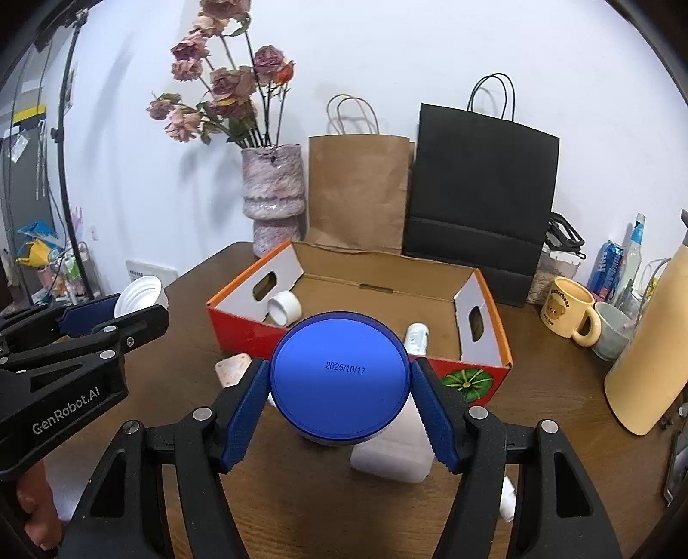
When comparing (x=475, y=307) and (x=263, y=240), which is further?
(x=263, y=240)

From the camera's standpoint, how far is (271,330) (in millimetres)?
251

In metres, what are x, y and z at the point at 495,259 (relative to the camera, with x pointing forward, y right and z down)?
(0.399, 0.270, -0.055)

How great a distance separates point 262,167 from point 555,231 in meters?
0.544

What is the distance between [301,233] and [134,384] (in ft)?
1.535

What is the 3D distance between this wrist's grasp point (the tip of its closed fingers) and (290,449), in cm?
13.6

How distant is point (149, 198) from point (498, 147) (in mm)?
1004

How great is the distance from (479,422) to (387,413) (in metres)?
0.046

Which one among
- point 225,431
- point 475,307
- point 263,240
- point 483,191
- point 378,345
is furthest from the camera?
point 263,240

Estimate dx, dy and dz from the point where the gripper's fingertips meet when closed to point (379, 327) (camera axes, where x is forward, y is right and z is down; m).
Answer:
(0.000, 0.018, -0.019)

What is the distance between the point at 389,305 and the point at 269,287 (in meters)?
0.187

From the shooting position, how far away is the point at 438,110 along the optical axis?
0.324 m

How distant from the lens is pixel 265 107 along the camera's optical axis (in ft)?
1.163

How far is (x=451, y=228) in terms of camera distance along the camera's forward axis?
0.404m

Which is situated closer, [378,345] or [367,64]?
[378,345]

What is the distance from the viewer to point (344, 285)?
458mm

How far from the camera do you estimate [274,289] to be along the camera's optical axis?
1.294 feet

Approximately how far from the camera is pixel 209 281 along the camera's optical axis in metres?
0.461

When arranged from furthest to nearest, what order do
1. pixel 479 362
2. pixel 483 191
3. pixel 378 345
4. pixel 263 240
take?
pixel 263 240
pixel 483 191
pixel 479 362
pixel 378 345

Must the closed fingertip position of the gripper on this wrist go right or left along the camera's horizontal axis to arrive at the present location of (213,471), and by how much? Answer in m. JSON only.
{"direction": "left", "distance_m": 0.033}

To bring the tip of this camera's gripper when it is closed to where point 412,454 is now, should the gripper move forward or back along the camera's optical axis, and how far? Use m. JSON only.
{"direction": "forward", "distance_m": 0.037}

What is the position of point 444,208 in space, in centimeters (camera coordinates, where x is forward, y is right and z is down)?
(39.3, 17.1, -13.6)

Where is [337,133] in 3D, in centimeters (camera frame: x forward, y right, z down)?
(47.9, -0.5, -32.7)

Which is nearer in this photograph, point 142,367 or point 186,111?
point 142,367

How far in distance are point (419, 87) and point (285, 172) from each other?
0.315 m

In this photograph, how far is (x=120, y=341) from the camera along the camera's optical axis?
89mm

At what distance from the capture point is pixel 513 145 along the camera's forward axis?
305mm
